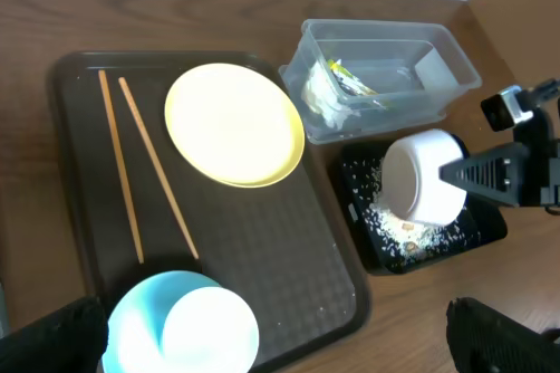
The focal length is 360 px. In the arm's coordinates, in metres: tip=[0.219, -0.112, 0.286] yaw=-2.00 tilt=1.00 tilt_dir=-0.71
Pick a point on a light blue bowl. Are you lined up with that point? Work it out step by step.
Light blue bowl: pixel (136, 371)
Where the gripper would land if lowered vertically: (159, 356)
Error right in the image ≈ -0.008 m
Error up in the image ≈ -0.010 m
Image right, in the arm's axes = (cos(yaw), sin(yaw)) = (cos(-2.00), sin(-2.00)) = (-0.416, -0.909)
Image up, in the arm's axes = (-sin(yaw), cos(yaw)) = (0.909, -0.416)
Move = error right × image right + error up × image up = -0.008 × (-0.416, -0.909) + (-0.010) × (0.909, -0.416) = (-0.006, 0.011) m
Target = tip + move = (0.219, -0.112) + (-0.006, 0.011) = (0.213, -0.101) m
Distance to move = √((-0.006)² + 0.011²) = 0.013 m
Lined up (within 0.02 m)? 0.013 < 0.02, so yes
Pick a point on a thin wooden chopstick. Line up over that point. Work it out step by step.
Thin wooden chopstick: pixel (122, 80)
Where the gripper would land if lowered vertically: (159, 356)
Error right in the image ≈ -0.083 m
Error up in the image ≈ 0.305 m
Image right, in the arm's axes = (cos(yaw), sin(yaw)) = (cos(-2.00), sin(-2.00)) = (-0.416, -0.909)
Image up, in the arm's axes = (-sin(yaw), cos(yaw)) = (0.909, -0.416)
Move = error right × image right + error up × image up = -0.083 × (-0.416, -0.909) + 0.305 × (0.909, -0.416) = (0.312, -0.051) m
Target = tip + move = (0.219, -0.112) + (0.312, -0.051) = (0.531, -0.163) m
Distance to move = √(0.312² + (-0.051)²) = 0.316 m
Lined up before moving (within 0.02 m)? 0.316 ≥ 0.02, so no
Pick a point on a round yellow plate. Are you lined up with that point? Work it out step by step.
Round yellow plate: pixel (233, 122)
Where the gripper would land if lowered vertically: (159, 356)
Error right in the image ≈ 0.060 m
Error up in the image ≈ 0.286 m
Image right, in the arm's axes = (cos(yaw), sin(yaw)) = (cos(-2.00), sin(-2.00)) = (-0.416, -0.909)
Image up, in the arm's axes = (-sin(yaw), cos(yaw)) = (0.909, -0.416)
Move = error right × image right + error up × image up = 0.060 × (-0.416, -0.909) + 0.286 × (0.909, -0.416) = (0.235, -0.174) m
Target = tip + move = (0.219, -0.112) + (0.235, -0.174) = (0.454, -0.286) m
Distance to move = √(0.235² + (-0.174)²) = 0.292 m
Lined up (within 0.02 m)? 0.292 ≥ 0.02, so no
